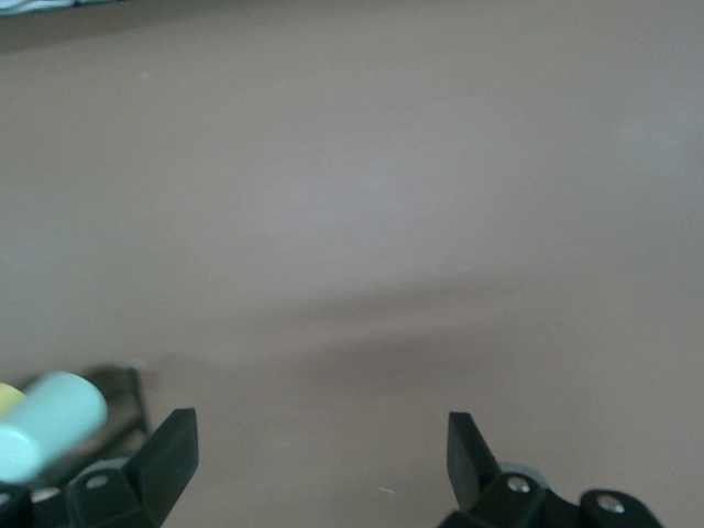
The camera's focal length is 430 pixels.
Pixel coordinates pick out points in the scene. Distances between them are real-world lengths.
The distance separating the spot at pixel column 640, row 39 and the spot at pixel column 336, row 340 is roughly 50.9 centimeters.
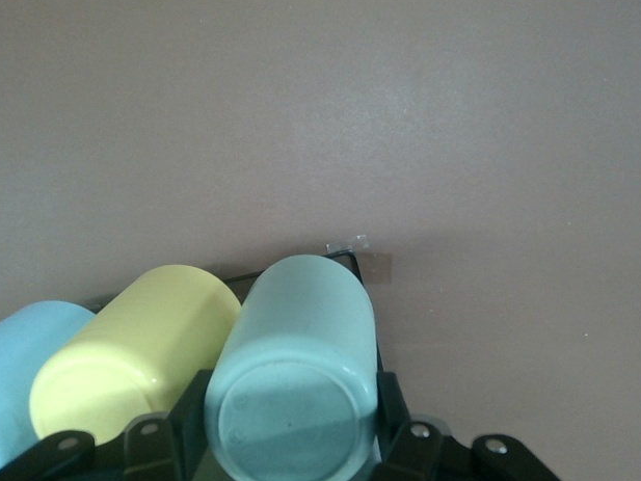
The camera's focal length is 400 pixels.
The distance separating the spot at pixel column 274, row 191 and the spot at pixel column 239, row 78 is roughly 8.4 centimeters.
